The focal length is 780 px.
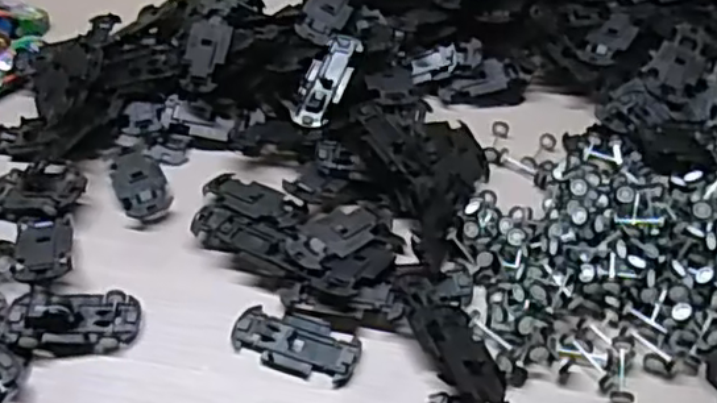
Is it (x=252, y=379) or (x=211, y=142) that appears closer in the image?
(x=252, y=379)

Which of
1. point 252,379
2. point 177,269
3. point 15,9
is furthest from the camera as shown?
point 15,9

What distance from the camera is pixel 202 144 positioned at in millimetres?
502

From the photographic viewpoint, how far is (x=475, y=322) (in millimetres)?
398

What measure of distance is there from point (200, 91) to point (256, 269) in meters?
0.128

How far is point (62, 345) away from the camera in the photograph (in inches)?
15.52

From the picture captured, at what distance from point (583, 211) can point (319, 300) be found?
147 millimetres

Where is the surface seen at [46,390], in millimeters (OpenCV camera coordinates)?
(-151, 91, 381)

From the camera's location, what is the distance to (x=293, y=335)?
1.307 feet

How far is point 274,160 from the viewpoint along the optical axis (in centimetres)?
49.7

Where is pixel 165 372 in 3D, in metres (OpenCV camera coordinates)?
(-0.095, 0.084, 0.388)

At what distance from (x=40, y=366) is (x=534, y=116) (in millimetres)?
333

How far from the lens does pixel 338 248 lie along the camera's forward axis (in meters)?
0.425

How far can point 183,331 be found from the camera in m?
0.402

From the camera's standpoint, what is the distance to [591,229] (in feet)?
1.361

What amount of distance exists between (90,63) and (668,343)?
15.01 inches

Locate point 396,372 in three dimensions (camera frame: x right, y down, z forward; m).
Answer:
(0.018, 0.083, 0.386)

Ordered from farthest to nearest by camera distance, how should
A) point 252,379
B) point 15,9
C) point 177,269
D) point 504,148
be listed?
point 15,9
point 504,148
point 177,269
point 252,379

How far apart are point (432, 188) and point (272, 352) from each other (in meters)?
0.127

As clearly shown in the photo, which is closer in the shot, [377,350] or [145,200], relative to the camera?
[377,350]

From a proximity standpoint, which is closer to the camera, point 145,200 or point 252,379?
point 252,379

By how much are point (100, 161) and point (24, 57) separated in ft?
0.399

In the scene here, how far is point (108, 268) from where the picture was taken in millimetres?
432
